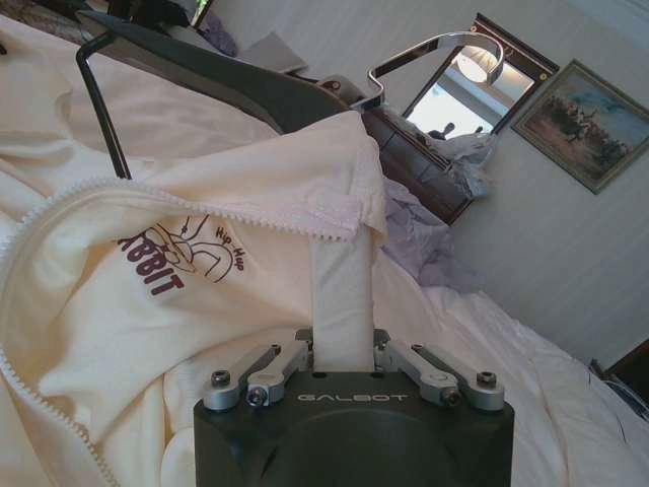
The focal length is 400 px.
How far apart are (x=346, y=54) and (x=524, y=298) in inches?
96.74

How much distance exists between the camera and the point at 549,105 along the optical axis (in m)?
2.836

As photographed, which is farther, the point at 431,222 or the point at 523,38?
the point at 523,38

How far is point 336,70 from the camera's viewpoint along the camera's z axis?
11.215ft

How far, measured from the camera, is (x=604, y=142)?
2.733 metres

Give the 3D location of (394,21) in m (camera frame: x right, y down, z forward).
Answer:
(0.608, -1.806, 3.194)

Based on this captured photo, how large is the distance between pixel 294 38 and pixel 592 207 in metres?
2.773

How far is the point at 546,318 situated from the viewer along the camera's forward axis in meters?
2.973

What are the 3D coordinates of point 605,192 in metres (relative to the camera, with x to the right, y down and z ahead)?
(2.003, -0.373, 2.762)

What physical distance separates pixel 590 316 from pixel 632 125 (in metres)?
1.345

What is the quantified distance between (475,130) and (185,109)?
2749 mm

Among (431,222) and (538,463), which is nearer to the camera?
(538,463)

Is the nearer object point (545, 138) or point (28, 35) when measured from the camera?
point (28, 35)

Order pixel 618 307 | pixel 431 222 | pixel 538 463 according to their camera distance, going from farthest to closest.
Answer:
pixel 618 307 > pixel 431 222 > pixel 538 463

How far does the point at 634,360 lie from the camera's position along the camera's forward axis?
268.0cm

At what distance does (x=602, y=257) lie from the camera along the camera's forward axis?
280.2cm

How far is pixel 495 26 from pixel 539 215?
1.428m

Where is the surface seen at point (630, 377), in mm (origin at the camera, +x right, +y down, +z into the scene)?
(2091, 893, 2658)

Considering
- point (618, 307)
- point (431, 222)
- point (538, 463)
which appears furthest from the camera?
point (618, 307)

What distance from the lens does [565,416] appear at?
29.30 inches

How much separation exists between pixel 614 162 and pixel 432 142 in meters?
1.240

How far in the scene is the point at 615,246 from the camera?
2766mm

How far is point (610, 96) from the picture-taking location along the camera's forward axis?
2.698 m
